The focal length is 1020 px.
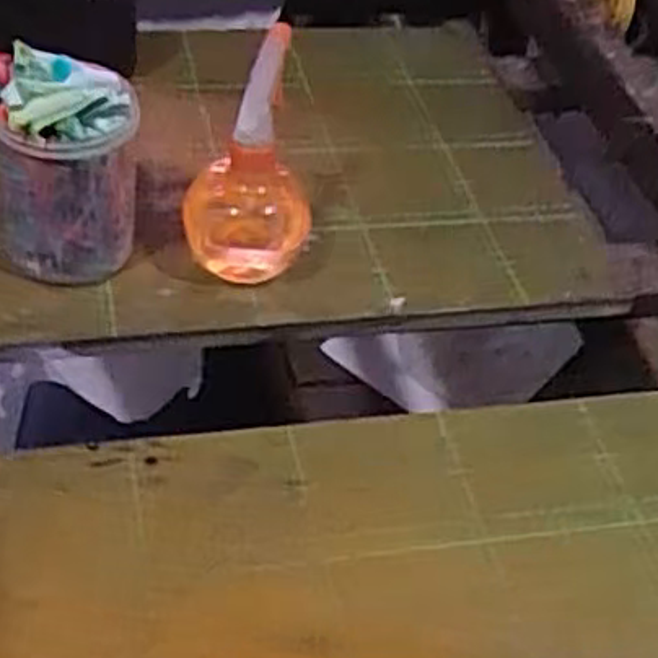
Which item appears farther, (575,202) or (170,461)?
(575,202)

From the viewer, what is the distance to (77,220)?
651 mm

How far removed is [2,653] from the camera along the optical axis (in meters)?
0.51

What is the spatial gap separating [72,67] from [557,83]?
1.759ft

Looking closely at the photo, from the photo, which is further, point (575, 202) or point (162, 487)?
point (575, 202)

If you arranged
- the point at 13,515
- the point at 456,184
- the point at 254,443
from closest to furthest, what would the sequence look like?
the point at 13,515, the point at 254,443, the point at 456,184

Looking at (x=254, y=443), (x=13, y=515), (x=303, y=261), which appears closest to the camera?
(x=13, y=515)

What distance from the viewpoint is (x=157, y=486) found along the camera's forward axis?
59.7 centimetres

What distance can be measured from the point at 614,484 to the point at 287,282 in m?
0.26

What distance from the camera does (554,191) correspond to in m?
0.89

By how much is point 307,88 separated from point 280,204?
19.4 cm

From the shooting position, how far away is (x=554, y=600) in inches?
23.18

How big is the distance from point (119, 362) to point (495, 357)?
20.85 inches

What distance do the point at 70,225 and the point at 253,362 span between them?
32.42 inches

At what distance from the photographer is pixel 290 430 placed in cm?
64.1

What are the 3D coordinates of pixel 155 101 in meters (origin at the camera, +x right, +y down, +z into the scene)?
(-0.148, -0.194, 0.856)

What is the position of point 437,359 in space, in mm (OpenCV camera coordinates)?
(154, 43, 1466)

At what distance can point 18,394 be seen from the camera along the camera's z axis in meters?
1.42

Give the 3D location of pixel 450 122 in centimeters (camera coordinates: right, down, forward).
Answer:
(12.1, -20.7, 102.3)

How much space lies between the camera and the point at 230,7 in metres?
1.00

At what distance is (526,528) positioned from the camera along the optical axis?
0.62m

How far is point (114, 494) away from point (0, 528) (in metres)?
0.07

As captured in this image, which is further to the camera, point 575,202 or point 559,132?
point 559,132
